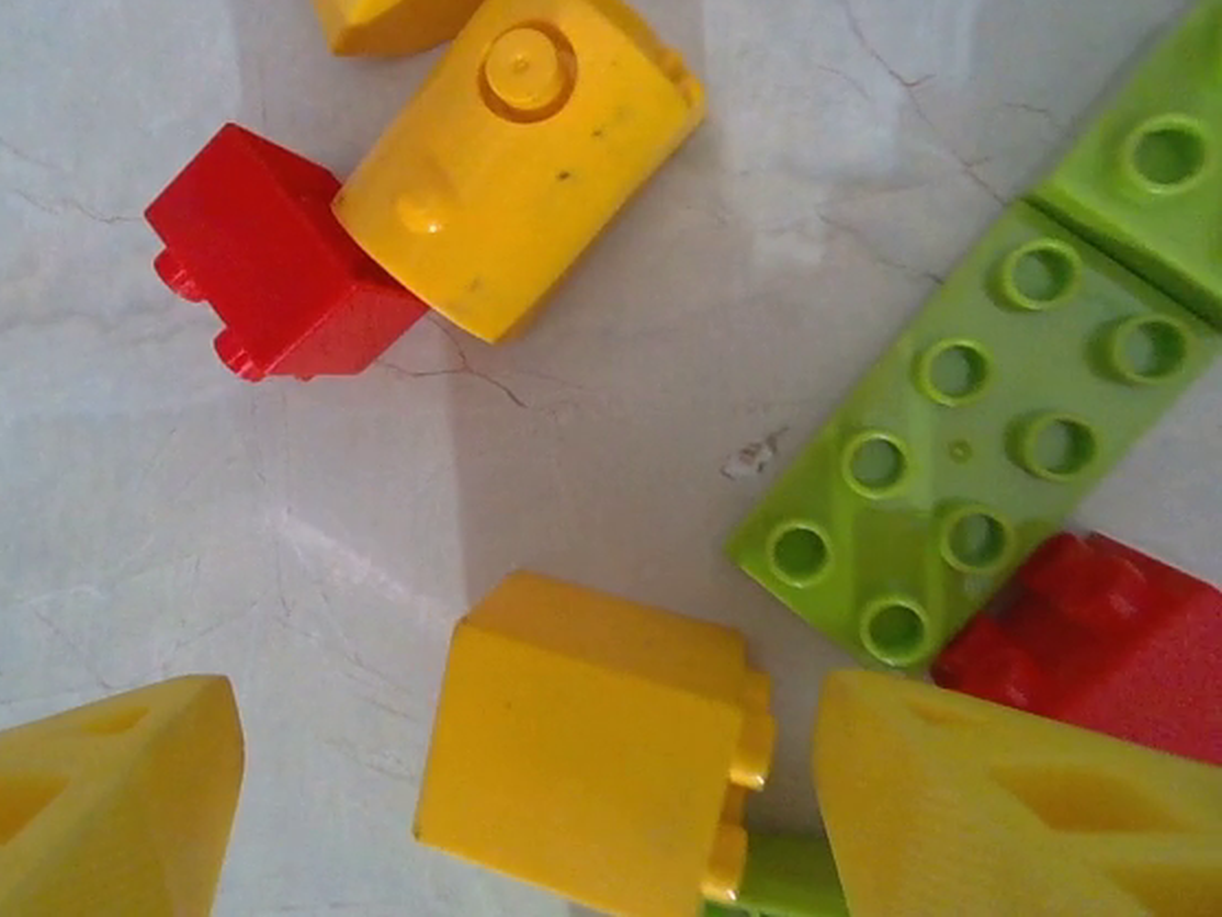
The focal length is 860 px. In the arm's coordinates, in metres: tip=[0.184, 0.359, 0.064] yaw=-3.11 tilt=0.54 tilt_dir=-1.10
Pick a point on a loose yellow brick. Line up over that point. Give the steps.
Loose yellow brick: at (586, 764)
Spot straight below the gripper: (559, 668)
Error right in the image ≈ 0.003 m
Error up in the image ≈ -0.012 m
Image right, in the arm's axes = (cos(yaw), sin(yaw)) = (cos(-3.11), sin(-3.11)) = (-1.000, -0.032)
Image up, in the arm's axes = (-sin(yaw), cos(yaw)) = (0.032, -1.000)
Move = error right × image right + error up × image up = 0.003 × (-1.000, -0.032) + (-0.012) × (0.032, -1.000) = (-0.003, 0.012) m
Target = tip + move = (0.184, 0.359) + (-0.003, 0.012) = (0.181, 0.371) m
Distance to move = √((-0.003)² + 0.012²) = 0.012 m
Already lined up (within 0.02 m)? 0.012 < 0.02, so yes
